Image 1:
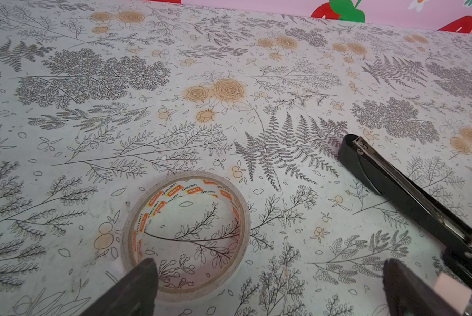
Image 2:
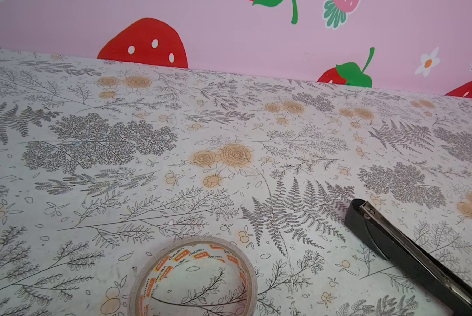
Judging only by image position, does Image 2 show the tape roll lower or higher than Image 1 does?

lower

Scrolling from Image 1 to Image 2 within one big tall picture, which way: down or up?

up

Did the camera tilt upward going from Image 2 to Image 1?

no

